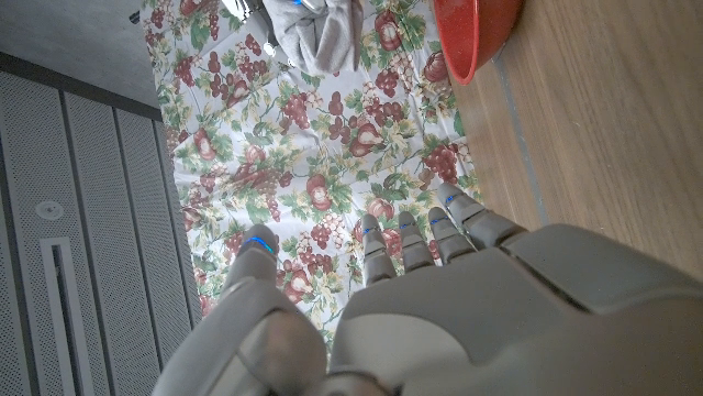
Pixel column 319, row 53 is 195mm above the work surface.
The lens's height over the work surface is 134mm.
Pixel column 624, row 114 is 0mm above the work surface.
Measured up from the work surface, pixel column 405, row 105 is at 115mm.
